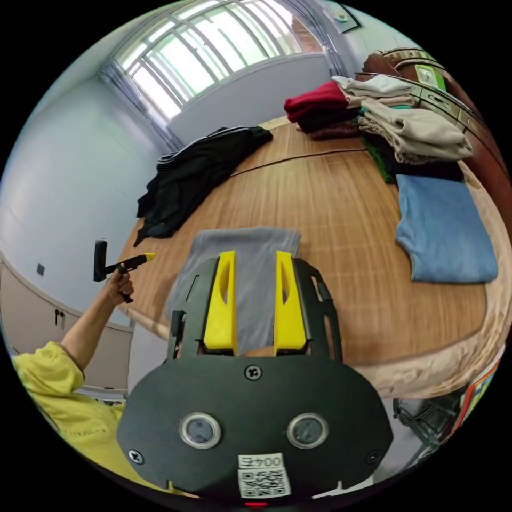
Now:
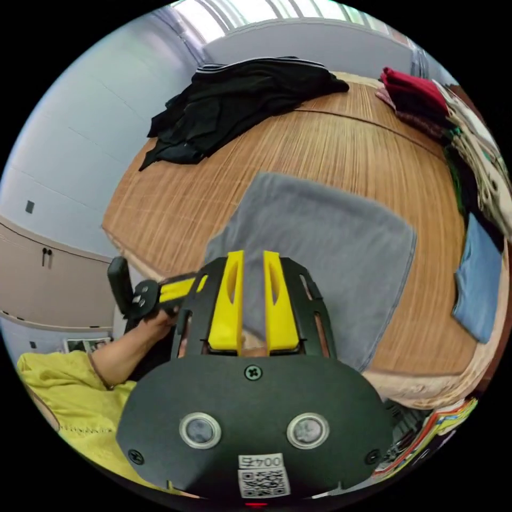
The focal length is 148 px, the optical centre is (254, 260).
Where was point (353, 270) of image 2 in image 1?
[265, 285]
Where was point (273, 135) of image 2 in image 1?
[216, 203]
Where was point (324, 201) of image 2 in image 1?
[242, 243]
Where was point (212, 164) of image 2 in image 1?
[180, 235]
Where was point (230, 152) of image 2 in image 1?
[190, 224]
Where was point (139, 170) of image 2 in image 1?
[134, 246]
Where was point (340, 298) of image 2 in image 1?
[259, 310]
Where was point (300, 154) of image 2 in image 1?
[231, 213]
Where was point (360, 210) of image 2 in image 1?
[268, 239]
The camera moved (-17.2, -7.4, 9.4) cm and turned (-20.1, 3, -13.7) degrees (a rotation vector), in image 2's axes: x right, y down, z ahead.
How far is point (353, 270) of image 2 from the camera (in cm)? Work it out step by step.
Same point in image 1: (265, 285)
Lens distortion: too large to triangulate
Estimated depth ≈ 23.4 cm
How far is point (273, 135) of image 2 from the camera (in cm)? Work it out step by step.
Same point in image 1: (216, 203)
Lens distortion: too large to triangulate
Estimated depth ≈ 38.4 cm
